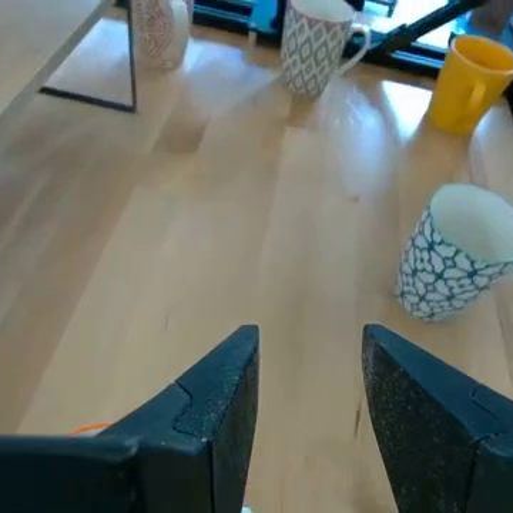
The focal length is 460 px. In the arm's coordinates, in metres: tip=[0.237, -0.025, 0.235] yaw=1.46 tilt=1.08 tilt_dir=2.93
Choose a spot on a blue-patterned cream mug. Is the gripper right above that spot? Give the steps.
Blue-patterned cream mug: at (462, 255)
Spot straight below the gripper: below the picture
Offset right in the picture ~ 0.164 m
Offset up in the picture ~ 0.172 m
Picture right, in the arm's axes = (cos(yaw), sin(yaw)) = (cos(1.46), sin(1.46)) = (0.111, 0.994)
Picture up, in the arm's axes = (-sin(yaw), cos(yaw)) = (-0.994, 0.111)
Move = offset right * picture right + offset up * picture up = 0.164 * (0.111, 0.994) + 0.172 * (-0.994, 0.111) = (-0.153, 0.182) m
New position = tip + move = (0.237, -0.025) + (-0.153, 0.182) = (0.084, 0.157) m
Distance to move = sqrt((-0.153)**2 + 0.182**2) = 0.238 m
Lined up (within 0.02 m)? 0.238 >= 0.02, so no
